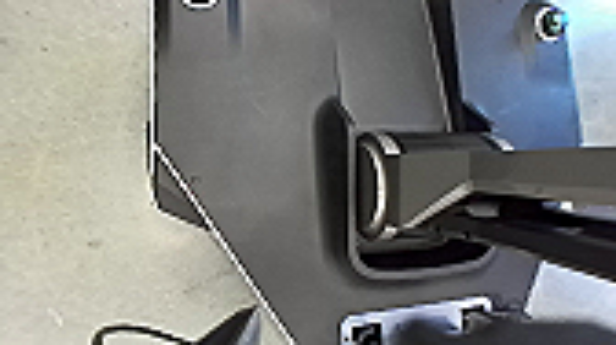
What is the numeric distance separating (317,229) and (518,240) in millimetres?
216

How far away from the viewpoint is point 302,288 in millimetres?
392

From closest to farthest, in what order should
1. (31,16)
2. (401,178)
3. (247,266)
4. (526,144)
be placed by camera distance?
(401,178)
(247,266)
(526,144)
(31,16)

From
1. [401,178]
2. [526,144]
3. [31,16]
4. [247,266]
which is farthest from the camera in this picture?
[31,16]

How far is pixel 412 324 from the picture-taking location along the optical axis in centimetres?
41.7

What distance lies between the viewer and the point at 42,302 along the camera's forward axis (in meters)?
0.614

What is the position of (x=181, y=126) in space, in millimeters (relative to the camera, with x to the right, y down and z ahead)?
(-146, -53, 385)

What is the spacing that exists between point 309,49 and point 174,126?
195mm

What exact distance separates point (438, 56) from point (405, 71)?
6.5 centimetres

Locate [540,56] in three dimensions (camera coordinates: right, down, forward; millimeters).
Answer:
(377, -187, 537)

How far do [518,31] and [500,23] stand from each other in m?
0.036

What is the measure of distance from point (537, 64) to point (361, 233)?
0.423 meters

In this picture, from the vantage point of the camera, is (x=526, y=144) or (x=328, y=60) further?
(x=526, y=144)

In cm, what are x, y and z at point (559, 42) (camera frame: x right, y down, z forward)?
(41.6, -21.6, 54.9)

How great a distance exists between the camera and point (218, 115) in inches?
15.58

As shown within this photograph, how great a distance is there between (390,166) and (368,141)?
0.143 ft

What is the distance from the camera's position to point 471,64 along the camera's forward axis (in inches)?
19.73

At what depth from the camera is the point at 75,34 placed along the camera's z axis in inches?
24.87

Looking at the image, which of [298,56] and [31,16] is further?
[31,16]

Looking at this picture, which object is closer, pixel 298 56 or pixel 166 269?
pixel 298 56

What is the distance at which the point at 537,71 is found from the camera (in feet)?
1.751

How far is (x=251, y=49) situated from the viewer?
1.351ft

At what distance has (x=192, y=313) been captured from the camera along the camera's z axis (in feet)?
2.218
